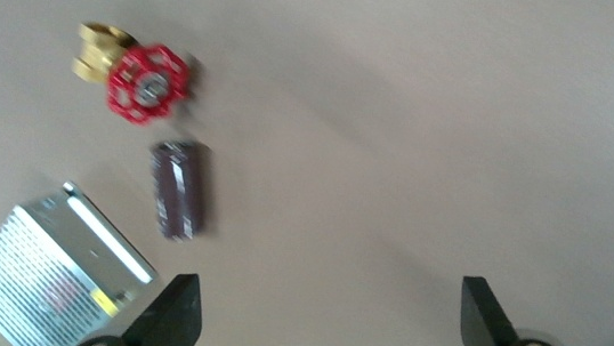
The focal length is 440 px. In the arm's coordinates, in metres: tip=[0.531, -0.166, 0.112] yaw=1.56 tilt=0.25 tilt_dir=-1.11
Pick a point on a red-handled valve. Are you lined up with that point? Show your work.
Red-handled valve: pixel (138, 79)
Spot straight below the gripper: (385, 193)
Offset right in the picture ~ -0.136 m
Offset up in the picture ~ 0.077 m
Picture right, in the arm's axes = (cos(yaw), sin(yaw)) = (cos(1.56), sin(1.56)) = (0.011, 1.000)
Picture up, in the arm's axes = (-sin(yaw), cos(yaw)) = (-1.000, 0.011)
Move = offset right * picture right + offset up * picture up = -0.136 * (0.011, 1.000) + 0.077 * (-1.000, 0.011) = (-0.078, -0.135) m
Goal = tip + move = (0.531, -0.166) + (-0.078, -0.135) = (0.453, -0.301) m
Distance to move = sqrt((-0.078)**2 + (-0.135)**2) = 0.156 m
Lined up (within 0.02 m)? 0.156 >= 0.02, so no
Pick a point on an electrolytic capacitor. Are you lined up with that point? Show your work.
Electrolytic capacitor: pixel (178, 190)
Spot straight below the gripper: (385, 193)
Offset right in the picture ~ -0.134 m
Offset up in the picture ~ 0.002 m
Picture right, in the arm's axes = (cos(yaw), sin(yaw)) = (cos(1.56), sin(1.56)) = (0.011, 1.000)
Picture up, in the arm's axes = (-sin(yaw), cos(yaw)) = (-1.000, 0.011)
Move = offset right * picture right + offset up * picture up = -0.134 * (0.011, 1.000) + 0.002 * (-1.000, 0.011) = (-0.003, -0.134) m
Goal = tip + move = (0.531, -0.166) + (-0.003, -0.134) = (0.528, -0.300) m
Distance to move = sqrt((-0.003)**2 + (-0.134)**2) = 0.134 m
Lined up (within 0.02 m)? 0.134 >= 0.02, so no
